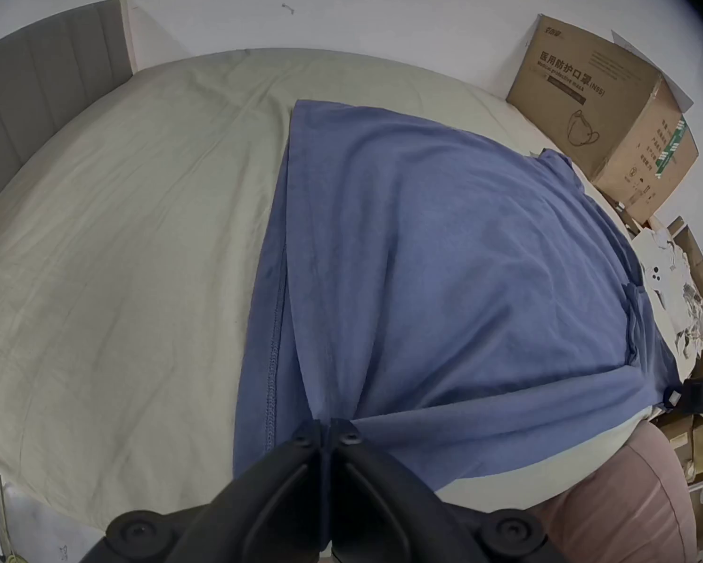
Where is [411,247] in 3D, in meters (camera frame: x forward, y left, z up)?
(0.219, -0.050, 0.028)

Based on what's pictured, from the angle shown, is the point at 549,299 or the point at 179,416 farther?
the point at 549,299

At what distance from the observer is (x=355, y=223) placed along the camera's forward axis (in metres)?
0.22

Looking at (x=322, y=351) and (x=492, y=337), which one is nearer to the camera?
(x=322, y=351)

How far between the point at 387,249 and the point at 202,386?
164 mm

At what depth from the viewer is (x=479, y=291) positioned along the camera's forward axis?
0.21m

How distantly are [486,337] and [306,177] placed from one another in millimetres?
209

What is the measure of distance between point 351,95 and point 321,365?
1.490ft

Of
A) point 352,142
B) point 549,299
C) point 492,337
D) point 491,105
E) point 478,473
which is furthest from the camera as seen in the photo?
point 491,105

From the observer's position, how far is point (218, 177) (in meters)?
0.22

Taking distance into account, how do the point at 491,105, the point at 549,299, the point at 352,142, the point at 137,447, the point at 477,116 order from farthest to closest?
1. the point at 491,105
2. the point at 477,116
3. the point at 352,142
4. the point at 549,299
5. the point at 137,447

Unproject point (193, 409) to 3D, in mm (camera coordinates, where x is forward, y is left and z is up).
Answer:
(119, 87, -70)

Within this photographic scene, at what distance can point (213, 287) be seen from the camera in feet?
0.53

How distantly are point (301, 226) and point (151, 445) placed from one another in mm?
184

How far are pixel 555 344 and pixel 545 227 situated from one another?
16.5 cm

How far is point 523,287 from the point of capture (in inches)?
8.68

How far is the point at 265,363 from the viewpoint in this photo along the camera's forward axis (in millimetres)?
147

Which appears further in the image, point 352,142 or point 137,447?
point 352,142

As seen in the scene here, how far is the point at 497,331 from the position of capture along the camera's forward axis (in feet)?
0.64

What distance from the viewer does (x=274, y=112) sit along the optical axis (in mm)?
320

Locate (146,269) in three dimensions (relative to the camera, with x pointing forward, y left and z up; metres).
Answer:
(0.159, 0.149, 0.013)

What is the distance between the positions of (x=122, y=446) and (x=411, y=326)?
20.5cm

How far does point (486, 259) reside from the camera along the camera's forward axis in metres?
0.23
